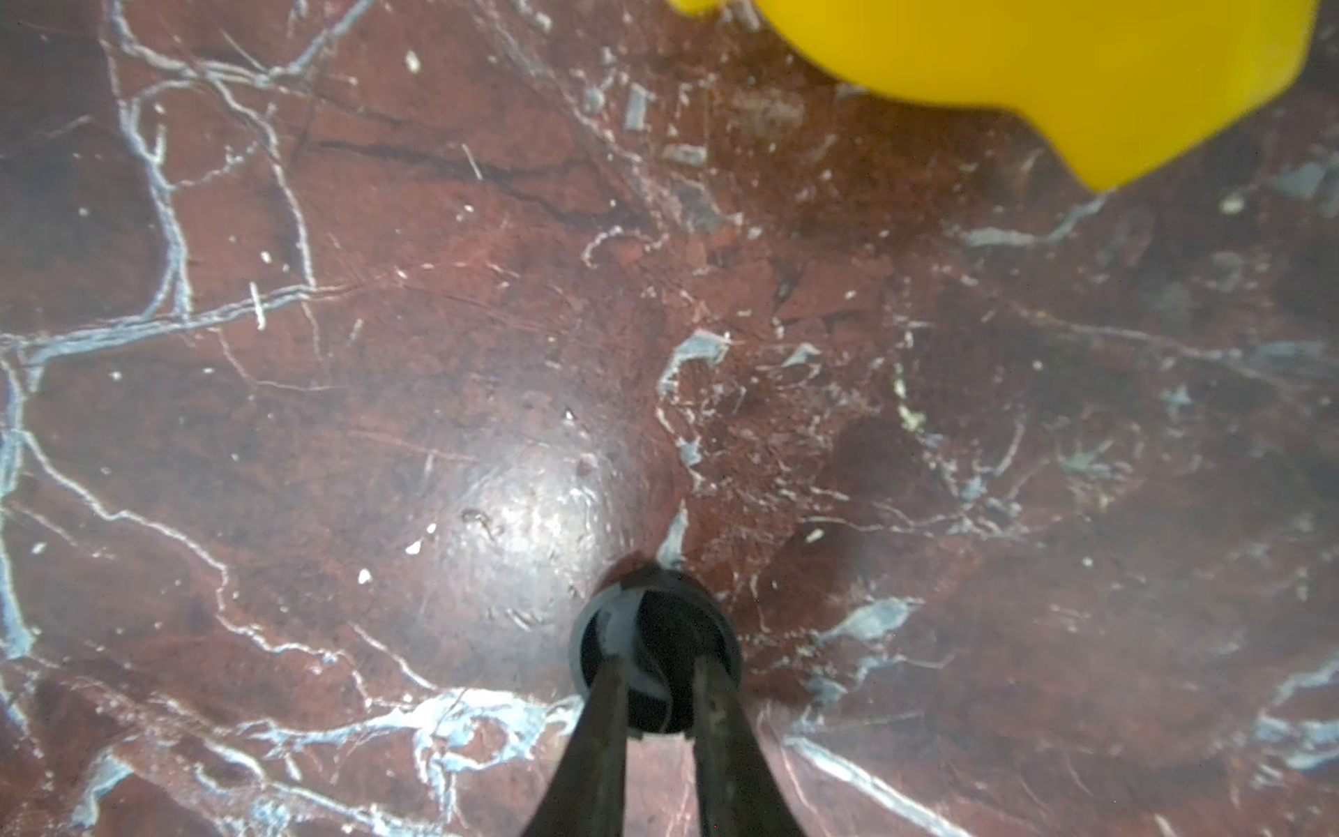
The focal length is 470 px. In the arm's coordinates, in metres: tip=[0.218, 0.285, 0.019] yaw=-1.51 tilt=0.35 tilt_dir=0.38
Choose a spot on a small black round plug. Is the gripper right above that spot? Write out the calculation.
Small black round plug: pixel (664, 608)
Spot straight below the gripper: (663, 663)
Error right in the picture: about 0.000 m
Error up in the picture: about 0.011 m
Picture right, in the arm's axes = (cos(yaw), sin(yaw)) = (cos(-1.51), sin(-1.51)) = (0.061, -0.998)
Picture up, in the arm's axes = (-sin(yaw), cos(yaw)) = (0.998, 0.061)
Move = error right * picture right + error up * picture up = 0.000 * (0.061, -0.998) + 0.011 * (0.998, 0.061) = (0.011, 0.001) m
Target = tip + move = (0.218, 0.285) + (0.011, 0.001) = (0.229, 0.286) m
Length of the move = sqrt(0.011^2 + 0.001^2) = 0.011 m
Lined up (within 0.02 m)? 0.011 < 0.02, so yes
